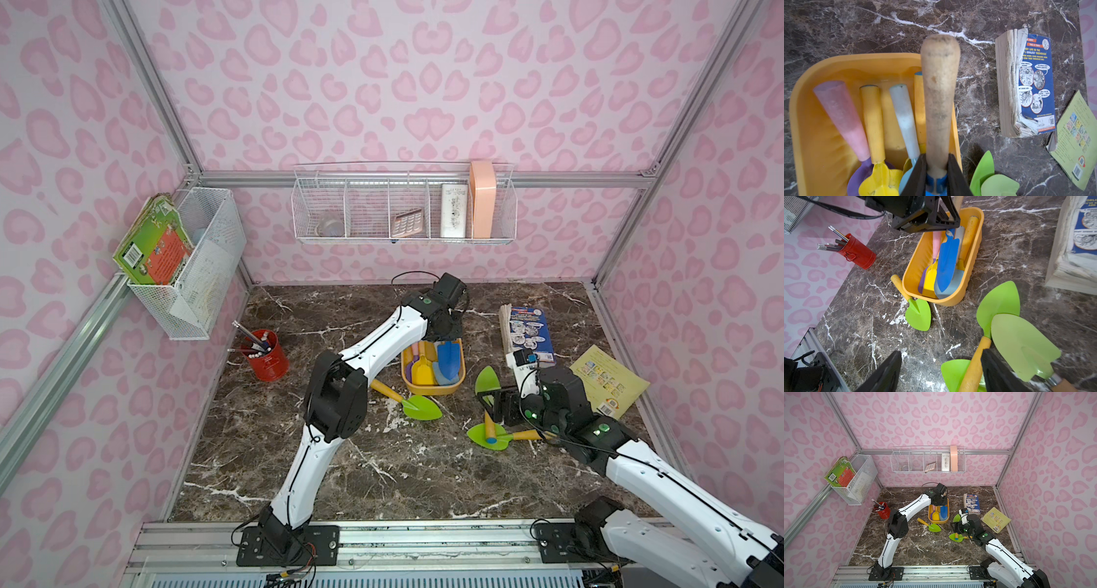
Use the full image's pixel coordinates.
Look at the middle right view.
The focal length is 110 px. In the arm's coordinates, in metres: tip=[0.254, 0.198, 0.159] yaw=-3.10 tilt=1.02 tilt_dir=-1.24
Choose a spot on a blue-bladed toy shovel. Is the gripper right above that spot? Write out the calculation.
Blue-bladed toy shovel: pixel (947, 263)
Where the gripper would land: (971, 357)
Gap right in the picture ≈ -0.016 m
Gap up in the picture ≈ 0.166 m
Picture right, in the arm's axes = (cos(yaw), sin(yaw)) = (cos(-3.10), sin(-3.10)) = (-0.999, -0.042)
Picture up, in the arm's axes = (-sin(yaw), cos(yaw)) = (0.042, -0.999)
Move = gap right * picture right + gap up * picture up = -0.016 * (-0.999, -0.042) + 0.166 * (0.042, -0.999) = (0.023, -0.165) m
Target = tip + move = (0.254, 0.198) + (0.023, -0.165) = (0.277, 0.033) m
Distance to move = sqrt(0.023^2 + (-0.165)^2) = 0.167 m
Lined up (within 0.02 m)? 0.167 >= 0.02, so no
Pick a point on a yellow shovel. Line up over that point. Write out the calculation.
Yellow shovel: pixel (930, 279)
Where the gripper would land: (971, 357)
Gap right in the picture ≈ -0.081 m
Gap up in the picture ≈ 0.175 m
Picture right, in the arm's axes = (cos(yaw), sin(yaw)) = (cos(-3.10), sin(-3.10)) = (-0.999, -0.042)
Picture up, in the arm's axes = (-sin(yaw), cos(yaw)) = (0.042, -0.999)
Move = gap right * picture right + gap up * picture up = -0.081 * (-0.999, -0.042) + 0.175 * (0.042, -0.999) = (0.088, -0.171) m
Target = tip + move = (0.254, 0.198) + (0.088, -0.171) = (0.342, 0.027) m
Distance to move = sqrt(0.088^2 + (-0.171)^2) = 0.192 m
Lined up before moving (within 0.02 m)? 0.192 >= 0.02, so no
